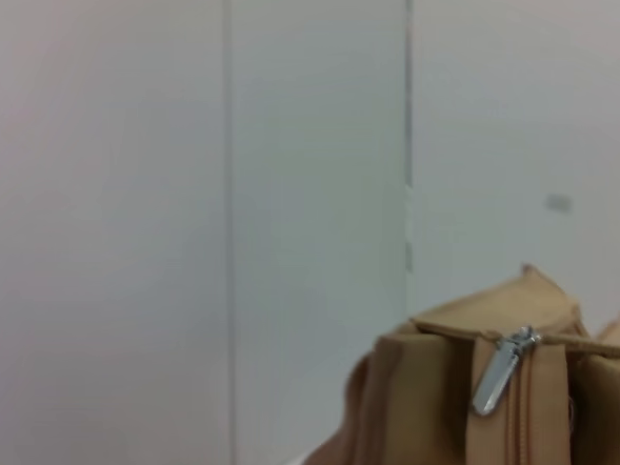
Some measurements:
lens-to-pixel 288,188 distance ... 703 mm.
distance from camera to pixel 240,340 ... 649 mm.
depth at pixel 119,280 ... 521 mm.
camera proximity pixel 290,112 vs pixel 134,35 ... Pixel 134,35.
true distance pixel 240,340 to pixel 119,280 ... 169 mm.
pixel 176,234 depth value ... 568 mm.
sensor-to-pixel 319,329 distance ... 769 mm.
